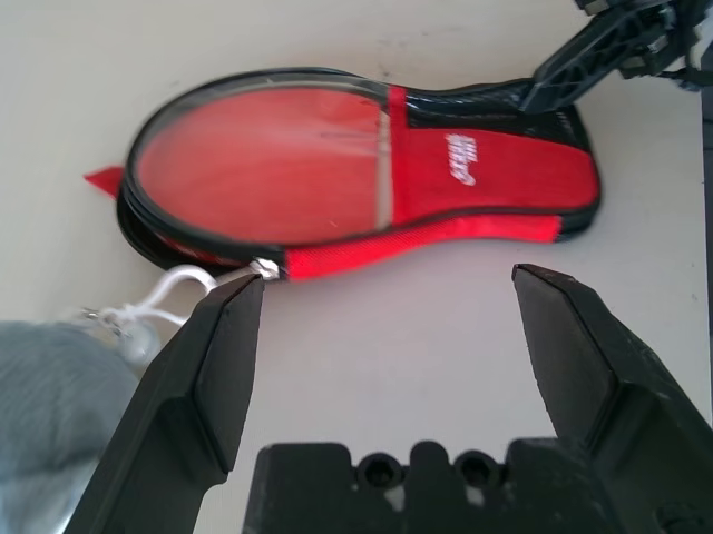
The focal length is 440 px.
<question>Which one is closer to the lens, the spot at (276, 300) or the raised-looking white logo at (462, 158), in this image?
1. the raised-looking white logo at (462, 158)
2. the spot at (276, 300)</question>
<answer>2.</answer>
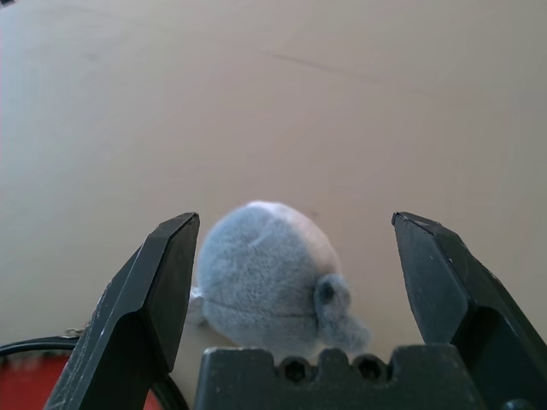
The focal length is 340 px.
<question>Which one is closer to the lens, the spot at (482, 292) or the spot at (185, 389), in this image?
1. the spot at (482, 292)
2. the spot at (185, 389)</question>
<answer>1.</answer>
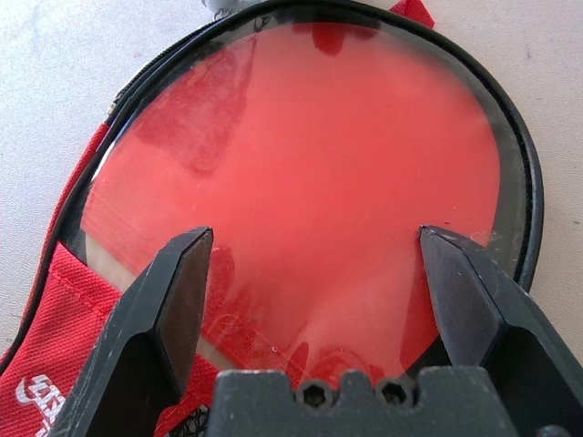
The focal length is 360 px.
<question>Which one is closer to the lens, the spot at (347, 288) or the spot at (540, 130), in this image?
1. the spot at (540, 130)
2. the spot at (347, 288)</question>
<answer>2.</answer>
